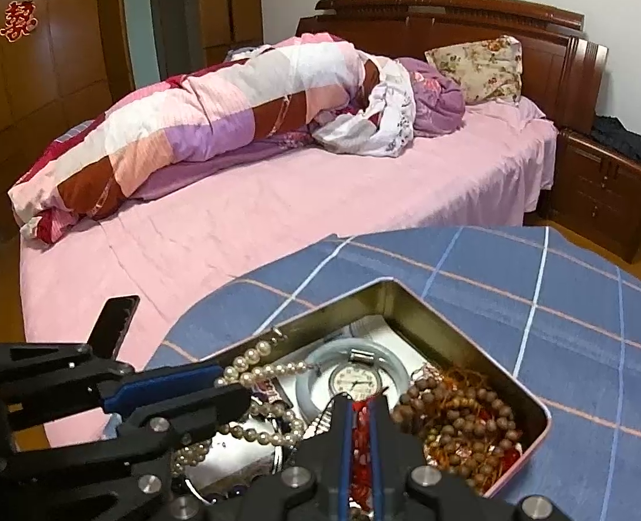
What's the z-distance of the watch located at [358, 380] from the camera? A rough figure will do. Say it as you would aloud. two hundred twenty-four millimetres
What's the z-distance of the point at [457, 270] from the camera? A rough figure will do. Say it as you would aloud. three hundred six millimetres
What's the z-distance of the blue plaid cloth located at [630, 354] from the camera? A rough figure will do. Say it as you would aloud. two hundred twelve millimetres
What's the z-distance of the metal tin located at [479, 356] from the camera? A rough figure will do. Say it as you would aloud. one hundred ninety-one millimetres
